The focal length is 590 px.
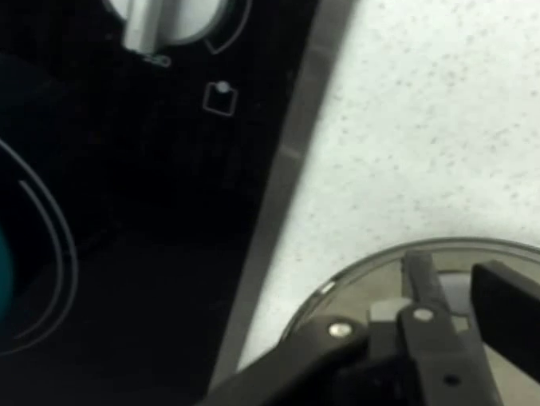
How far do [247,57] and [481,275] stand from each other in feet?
0.352

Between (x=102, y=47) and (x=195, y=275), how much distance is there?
99mm

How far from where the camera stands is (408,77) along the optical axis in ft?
0.654

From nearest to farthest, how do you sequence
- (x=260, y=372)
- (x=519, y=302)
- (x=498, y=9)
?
(x=260, y=372) → (x=519, y=302) → (x=498, y=9)

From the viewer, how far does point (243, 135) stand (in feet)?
0.716

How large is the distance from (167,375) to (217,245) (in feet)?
0.280

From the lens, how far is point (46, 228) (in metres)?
0.259

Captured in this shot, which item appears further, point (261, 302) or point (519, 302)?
point (261, 302)

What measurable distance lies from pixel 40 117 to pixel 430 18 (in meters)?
0.146

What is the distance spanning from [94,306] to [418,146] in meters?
0.163

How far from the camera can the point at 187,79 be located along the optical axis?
8.33 inches

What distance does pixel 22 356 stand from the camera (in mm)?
302

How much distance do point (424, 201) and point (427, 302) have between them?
0.100 m

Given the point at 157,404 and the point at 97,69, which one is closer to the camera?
the point at 97,69

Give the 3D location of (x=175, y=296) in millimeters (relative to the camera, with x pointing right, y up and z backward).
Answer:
(-41, -41, -266)

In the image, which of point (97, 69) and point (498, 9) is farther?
point (97, 69)

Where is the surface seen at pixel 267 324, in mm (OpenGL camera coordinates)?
(-1, -56, -269)

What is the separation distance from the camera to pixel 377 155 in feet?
0.709

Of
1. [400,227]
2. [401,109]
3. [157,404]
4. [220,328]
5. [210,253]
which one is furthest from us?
[157,404]

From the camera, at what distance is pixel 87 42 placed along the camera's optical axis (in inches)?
8.36

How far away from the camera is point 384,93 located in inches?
8.02

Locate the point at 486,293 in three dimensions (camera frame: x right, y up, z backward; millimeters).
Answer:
(57, -24, -148)

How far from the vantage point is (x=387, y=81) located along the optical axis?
0.661 feet
